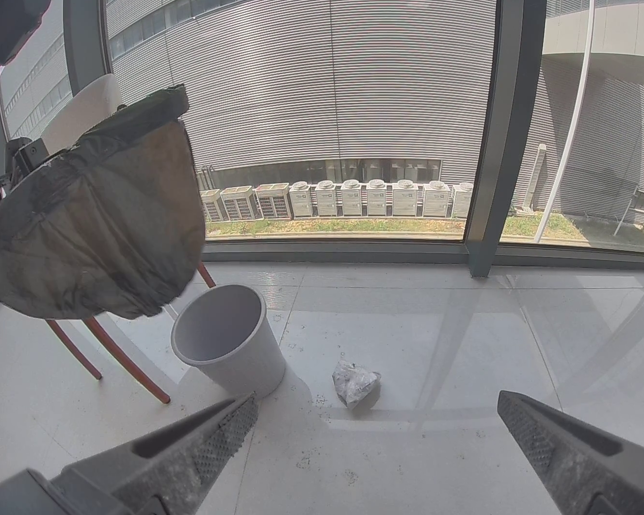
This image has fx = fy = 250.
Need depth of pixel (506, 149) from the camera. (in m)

I'd say 0.548 m.

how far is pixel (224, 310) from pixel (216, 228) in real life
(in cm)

approx 60.9 cm

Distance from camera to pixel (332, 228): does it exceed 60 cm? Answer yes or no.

Yes.

